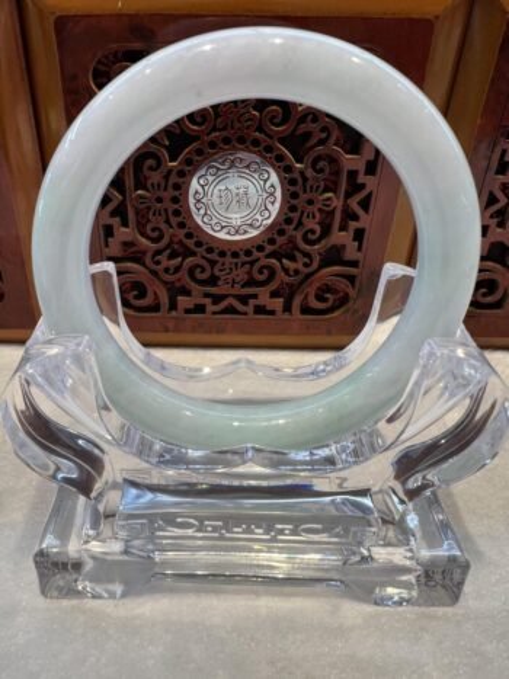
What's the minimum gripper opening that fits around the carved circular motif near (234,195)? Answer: roughly 2.1 cm
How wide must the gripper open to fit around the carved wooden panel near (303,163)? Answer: roughly 9.2 cm
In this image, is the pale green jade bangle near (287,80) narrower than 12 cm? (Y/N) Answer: Y
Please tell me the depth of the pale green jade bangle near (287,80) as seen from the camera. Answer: roughly 17.0 cm
